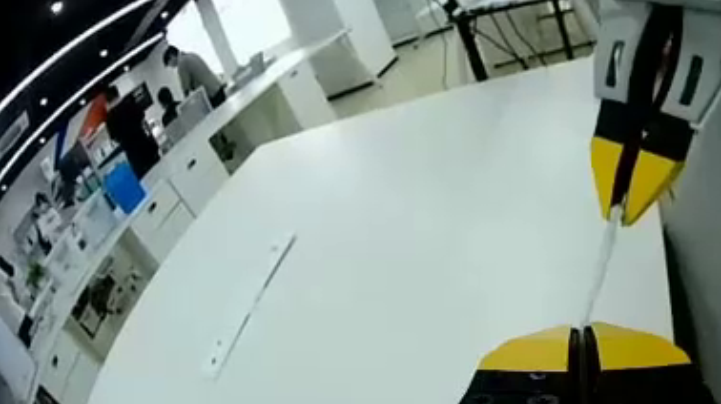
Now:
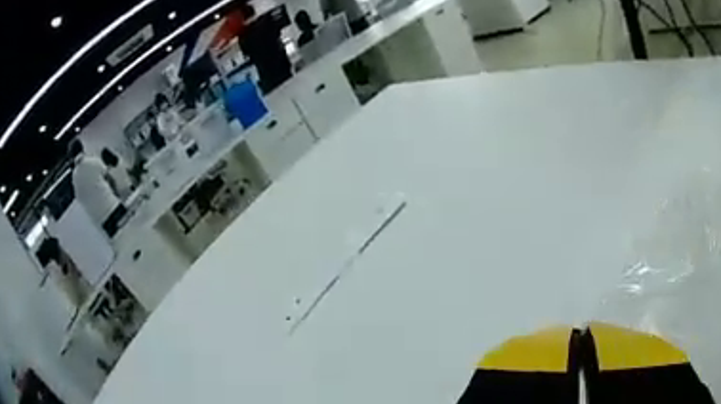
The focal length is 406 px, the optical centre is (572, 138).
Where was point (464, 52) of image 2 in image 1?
[320, 111]
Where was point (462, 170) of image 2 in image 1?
[340, 199]
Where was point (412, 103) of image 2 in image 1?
[283, 154]
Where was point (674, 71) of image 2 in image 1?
[511, 84]
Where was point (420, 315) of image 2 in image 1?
[330, 320]
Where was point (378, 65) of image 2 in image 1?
[240, 139]
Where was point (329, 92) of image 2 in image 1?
[200, 167]
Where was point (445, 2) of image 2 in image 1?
[298, 64]
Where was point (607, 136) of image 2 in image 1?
[460, 145]
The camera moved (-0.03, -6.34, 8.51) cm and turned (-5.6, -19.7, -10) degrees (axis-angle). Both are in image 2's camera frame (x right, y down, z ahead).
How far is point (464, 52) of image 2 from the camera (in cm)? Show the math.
Match in image 1: (320, 111)
Lens distortion: too large to triangulate
Estimated depth ≈ 349.2 cm
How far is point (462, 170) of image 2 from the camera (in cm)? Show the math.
Match in image 1: (340, 199)
Lens distortion: too large to triangulate
Estimated depth ≈ 64.4 cm
